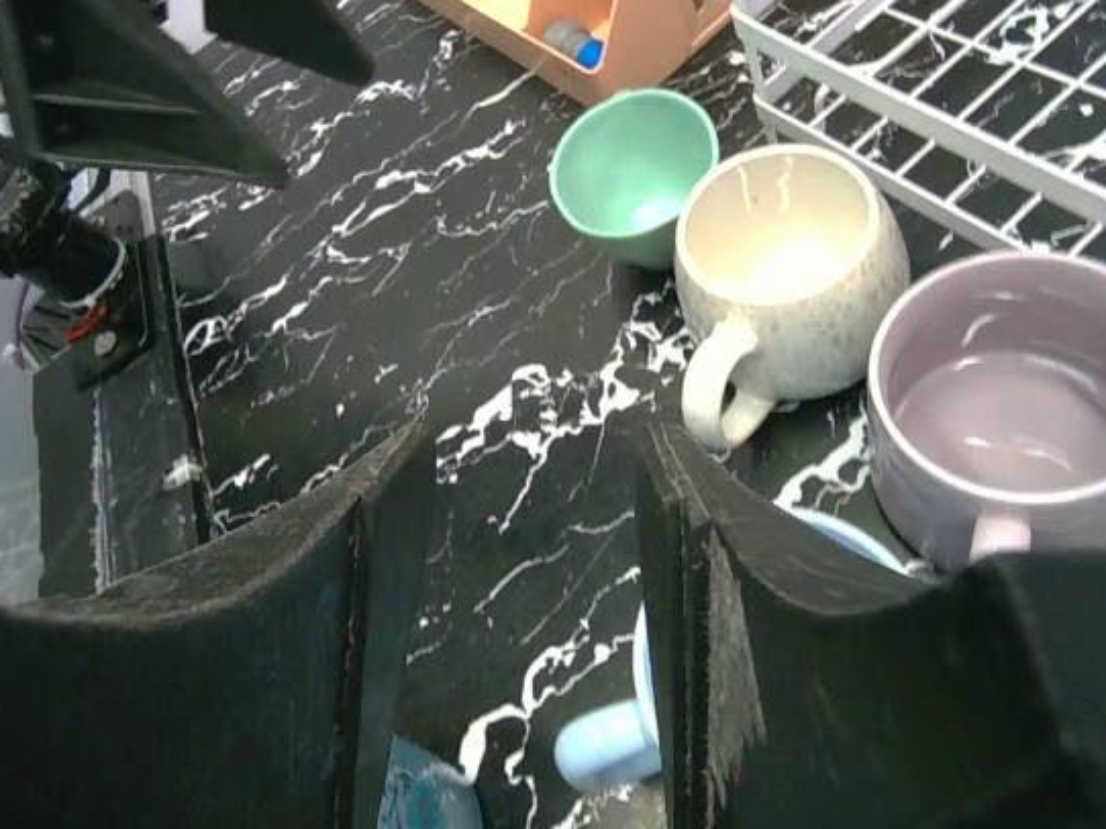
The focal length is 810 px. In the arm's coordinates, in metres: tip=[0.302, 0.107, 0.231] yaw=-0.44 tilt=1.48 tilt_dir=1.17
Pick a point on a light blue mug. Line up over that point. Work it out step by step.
Light blue mug: pixel (607, 748)
Going straight down, the gripper lands at: (756, 669)
Gap right in the image ≈ -0.037 m
Gap up in the image ≈ -0.034 m
Image right, in the arm's axes = (cos(yaw), sin(yaw)) = (cos(-0.44), sin(-0.44)) = (0.905, -0.426)
Image up, in the arm's axes = (-sin(yaw), cos(yaw)) = (0.426, 0.905)
Move = gap right * image right + gap up * image up = -0.037 * (0.905, -0.426) + (-0.034) * (0.426, 0.905) = (-0.048, -0.015) m
Target = tip + move = (0.302, 0.107) + (-0.048, -0.015) = (0.254, 0.092) m
Distance to move = sqrt((-0.048)^2 + (-0.015)^2) = 0.050 m
Lined up already (within 0.02 m)? 0.050 >= 0.02, so no
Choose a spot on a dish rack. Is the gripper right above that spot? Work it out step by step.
Dish rack: pixel (1000, 31)
Going straight down, the gripper lands at: (756, 669)
Gap right in the image ≈ 0.176 m
Gap up in the image ≈ 0.302 m
Image right, in the arm's axes = (cos(yaw), sin(yaw)) = (cos(-0.44), sin(-0.44)) = (0.905, -0.426)
Image up, in the arm's axes = (-sin(yaw), cos(yaw)) = (0.426, 0.905)
Move = gap right * image right + gap up * image up = 0.176 * (0.905, -0.426) + 0.302 * (0.426, 0.905) = (0.288, 0.198) m
Target = tip + move = (0.302, 0.107) + (0.288, 0.198) = (0.590, 0.305) m
Distance to move = sqrt(0.288^2 + 0.198^2) = 0.349 m
Lined up (within 0.02 m)? 0.349 >= 0.02, so no
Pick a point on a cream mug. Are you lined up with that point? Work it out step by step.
Cream mug: pixel (792, 258)
Going straight down, the gripper lands at: (756, 669)
Gap right in the image ≈ 0.048 m
Gap up in the image ≈ 0.154 m
Image right, in the arm's axes = (cos(yaw), sin(yaw)) = (cos(-0.44), sin(-0.44)) = (0.905, -0.426)
Image up, in the arm's axes = (-sin(yaw), cos(yaw)) = (0.426, 0.905)
Move = gap right * image right + gap up * image up = 0.048 * (0.905, -0.426) + 0.154 * (0.426, 0.905) = (0.109, 0.119) m
Target = tip + move = (0.302, 0.107) + (0.109, 0.119) = (0.411, 0.226) m
Distance to move = sqrt(0.109^2 + 0.119^2) = 0.161 m
Lined up (within 0.02 m)? 0.161 >= 0.02, so no
